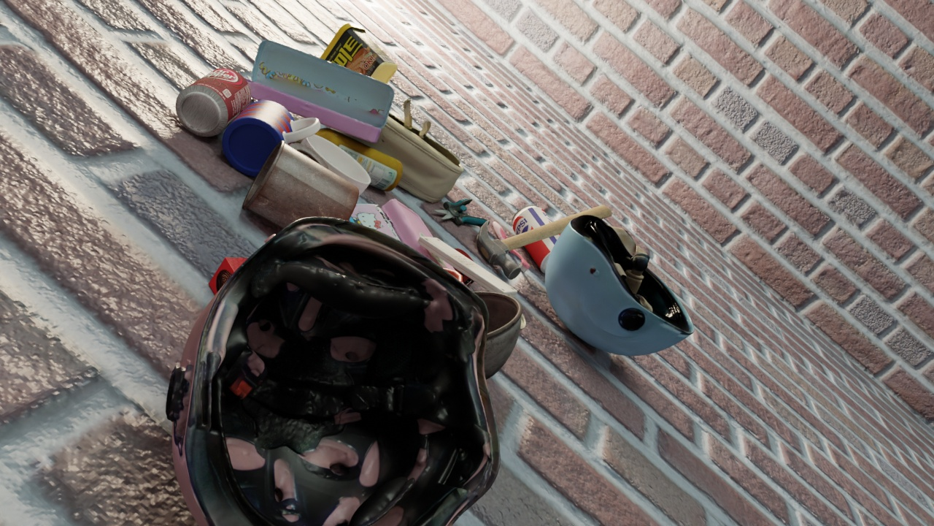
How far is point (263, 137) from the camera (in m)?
0.801
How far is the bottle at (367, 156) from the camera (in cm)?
99.5
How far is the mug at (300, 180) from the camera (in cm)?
78.9
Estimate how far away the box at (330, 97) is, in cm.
98.6
